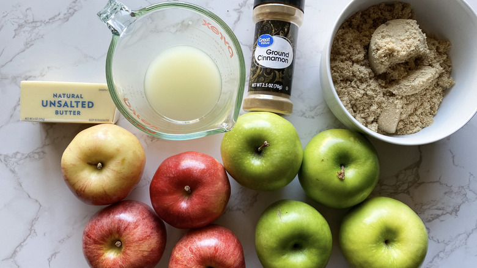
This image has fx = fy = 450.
the stick of butter at (x=66, y=103) → the lemon juice in measuring cup at (x=183, y=83) length: 11.8 centimetres.
required jaw opening for the yellow apple at (x=103, y=164): 7.5 centimetres.
the green apple at (x=262, y=151) width: 7.3 centimetres.
the lemon juice in measuring cup at (x=183, y=83) width estimate: 6.8 centimetres.
longest extent of the stick of butter: 9.0 centimetres.
